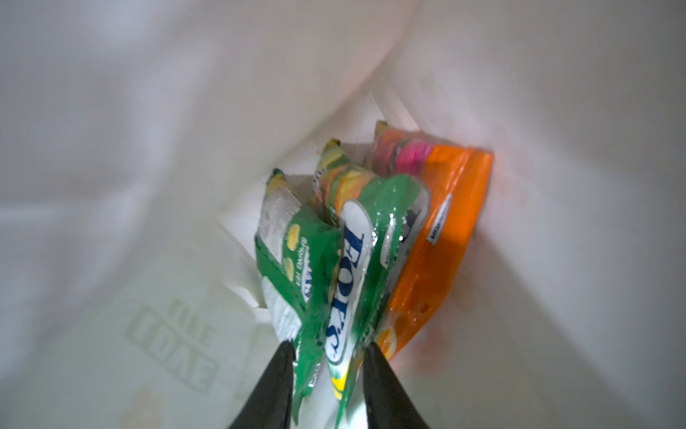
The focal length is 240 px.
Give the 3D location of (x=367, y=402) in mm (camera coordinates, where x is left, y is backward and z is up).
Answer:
(-13, -82, -60)

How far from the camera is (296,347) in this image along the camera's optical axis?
0.115m

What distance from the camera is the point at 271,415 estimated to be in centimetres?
6.2

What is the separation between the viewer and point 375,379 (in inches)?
2.78

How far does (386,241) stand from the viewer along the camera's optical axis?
0.101 meters

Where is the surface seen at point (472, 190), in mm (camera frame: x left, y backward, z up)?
(-71, -118, 11)

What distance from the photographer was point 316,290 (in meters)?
0.111

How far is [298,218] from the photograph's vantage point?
0.129 meters

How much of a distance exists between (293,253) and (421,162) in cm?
8.6

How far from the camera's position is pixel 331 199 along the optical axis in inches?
4.89

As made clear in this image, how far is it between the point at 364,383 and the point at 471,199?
92 mm

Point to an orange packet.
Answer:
(445, 230)

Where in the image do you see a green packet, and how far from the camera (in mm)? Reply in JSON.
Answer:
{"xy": [293, 252], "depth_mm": 123}

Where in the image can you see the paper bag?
(148, 148)

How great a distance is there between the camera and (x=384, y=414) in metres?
0.060

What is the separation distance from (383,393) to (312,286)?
0.053 m
